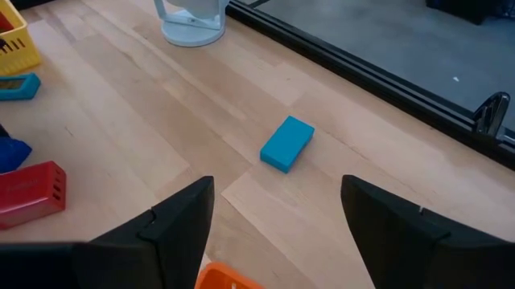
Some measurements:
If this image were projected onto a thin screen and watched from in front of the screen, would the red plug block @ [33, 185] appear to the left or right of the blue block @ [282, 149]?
Left
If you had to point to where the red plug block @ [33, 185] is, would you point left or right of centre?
Left
